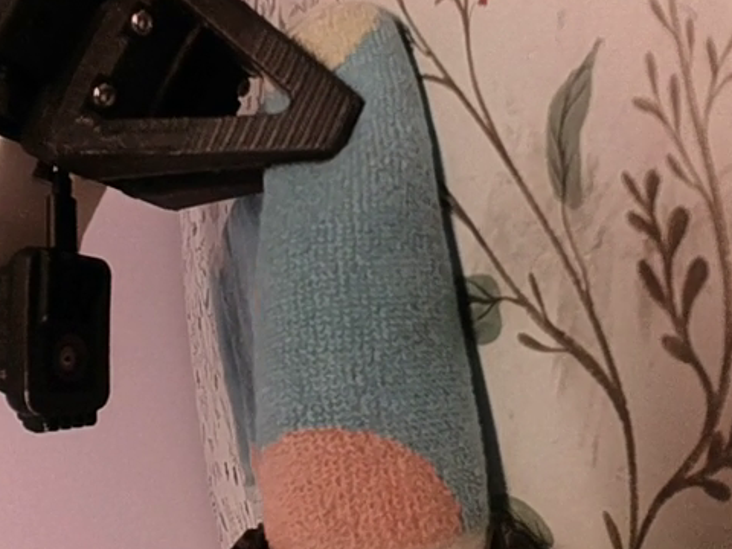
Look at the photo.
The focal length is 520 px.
What's the camera's distance to the point at <607, 487>? Reply in plain English.
Answer: It's about 7.1 centimeters away.
how far between the point at <34, 426> and the point at <415, 403>
Reply in plain English.
Answer: Somewhere around 11.5 centimeters.
the camera and the point at <415, 403> less than 6 centimeters apart? (yes/no)
Answer: No
Which is farther from the spot the photo was taken from, the point at <427, 197> or the point at <112, 241>? Reply in plain English.
Answer: Farther: the point at <112, 241>
How far is the point at <731, 353> from me, looking through this camera? Reply in plain English.
Answer: Maybe 5.3 centimeters.
